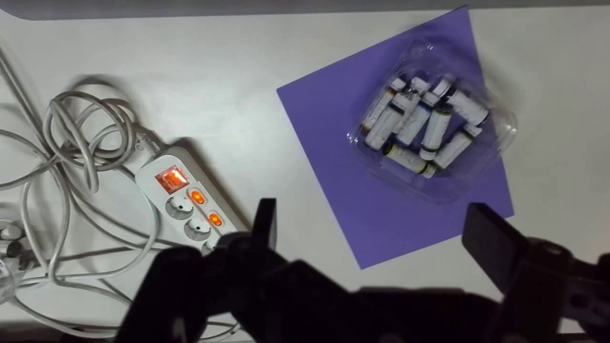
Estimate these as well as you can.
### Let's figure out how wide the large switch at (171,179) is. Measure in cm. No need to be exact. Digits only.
4

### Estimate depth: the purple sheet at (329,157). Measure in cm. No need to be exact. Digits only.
51

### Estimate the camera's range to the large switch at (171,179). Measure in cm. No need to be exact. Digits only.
47

